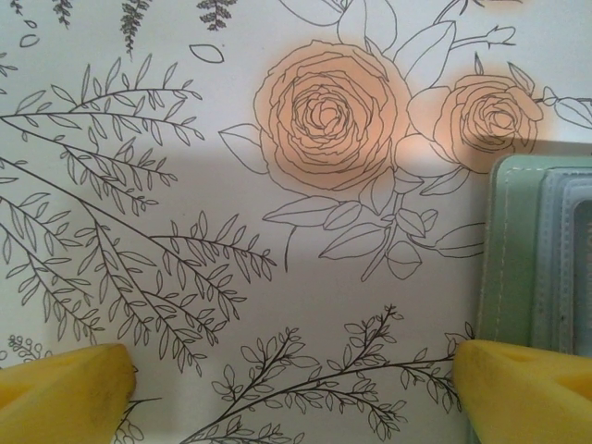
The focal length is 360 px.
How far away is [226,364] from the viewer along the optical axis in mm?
94

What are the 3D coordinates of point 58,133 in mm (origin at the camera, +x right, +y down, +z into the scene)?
(-63, -23, 93)

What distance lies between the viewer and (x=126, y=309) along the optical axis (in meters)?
0.094

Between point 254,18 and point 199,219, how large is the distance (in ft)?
0.178

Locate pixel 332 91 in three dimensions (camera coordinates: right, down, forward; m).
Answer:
(0.009, -0.034, 0.093)

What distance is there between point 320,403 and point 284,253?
1.60 inches

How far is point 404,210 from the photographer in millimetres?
94

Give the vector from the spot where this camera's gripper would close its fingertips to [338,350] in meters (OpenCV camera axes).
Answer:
(0.008, -0.001, 0.000)

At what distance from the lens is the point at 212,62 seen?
3.66 inches

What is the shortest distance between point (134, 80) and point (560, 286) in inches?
4.74

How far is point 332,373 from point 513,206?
0.063 metres

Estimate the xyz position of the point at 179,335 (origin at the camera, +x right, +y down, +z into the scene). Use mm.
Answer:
(-31, 29, 94)

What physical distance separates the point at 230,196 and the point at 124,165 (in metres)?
0.029

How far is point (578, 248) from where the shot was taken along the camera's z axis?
0.088 m

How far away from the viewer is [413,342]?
3.70 inches

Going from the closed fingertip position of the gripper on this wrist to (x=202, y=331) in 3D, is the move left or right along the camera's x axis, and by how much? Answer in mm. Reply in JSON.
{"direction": "left", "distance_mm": 27}

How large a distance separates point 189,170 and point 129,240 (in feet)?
0.079

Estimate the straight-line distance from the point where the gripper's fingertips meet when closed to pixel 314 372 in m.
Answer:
0.005

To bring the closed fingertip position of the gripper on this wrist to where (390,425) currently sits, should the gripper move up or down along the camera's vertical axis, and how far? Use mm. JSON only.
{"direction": "down", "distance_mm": 19}

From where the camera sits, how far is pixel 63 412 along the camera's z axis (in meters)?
0.064

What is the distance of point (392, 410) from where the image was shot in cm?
9.4

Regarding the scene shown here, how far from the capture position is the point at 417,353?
0.094 meters
